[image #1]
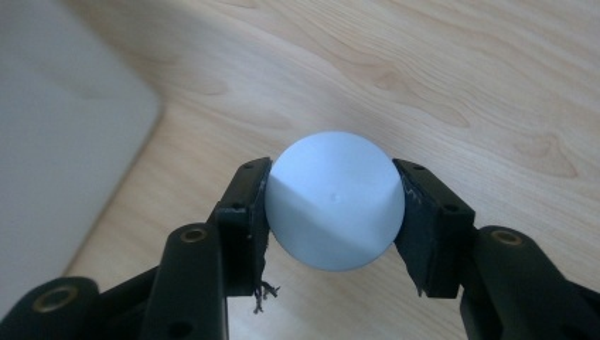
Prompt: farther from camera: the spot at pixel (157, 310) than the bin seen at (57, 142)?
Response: no

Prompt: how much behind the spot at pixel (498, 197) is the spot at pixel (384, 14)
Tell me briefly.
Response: Close to 28 millimetres.

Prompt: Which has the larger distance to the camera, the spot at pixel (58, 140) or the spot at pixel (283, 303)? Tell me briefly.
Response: the spot at pixel (58, 140)

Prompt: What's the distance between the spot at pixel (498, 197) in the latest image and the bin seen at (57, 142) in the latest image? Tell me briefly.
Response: 283 millimetres

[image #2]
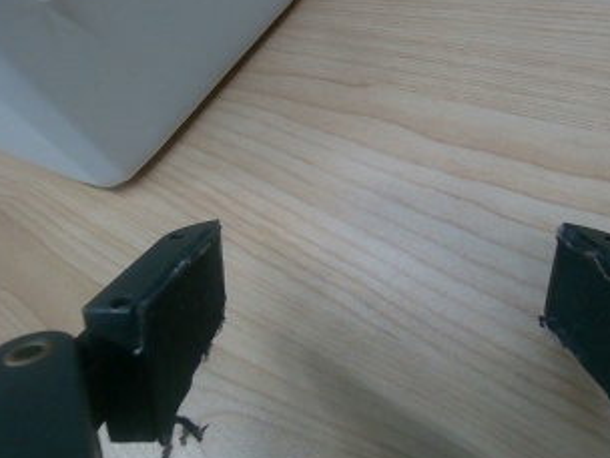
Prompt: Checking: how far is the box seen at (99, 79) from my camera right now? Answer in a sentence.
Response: It's 157 millimetres away.

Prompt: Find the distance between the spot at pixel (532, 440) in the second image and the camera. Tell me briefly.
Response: 90 millimetres or so.

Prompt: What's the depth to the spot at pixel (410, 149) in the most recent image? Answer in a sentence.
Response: The depth is 147 millimetres.

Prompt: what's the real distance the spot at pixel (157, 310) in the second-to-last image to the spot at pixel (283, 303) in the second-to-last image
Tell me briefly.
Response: Around 139 millimetres.

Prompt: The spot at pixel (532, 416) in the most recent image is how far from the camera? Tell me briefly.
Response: Close to 92 millimetres.

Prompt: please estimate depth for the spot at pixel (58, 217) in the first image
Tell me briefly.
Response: Maybe 192 millimetres.

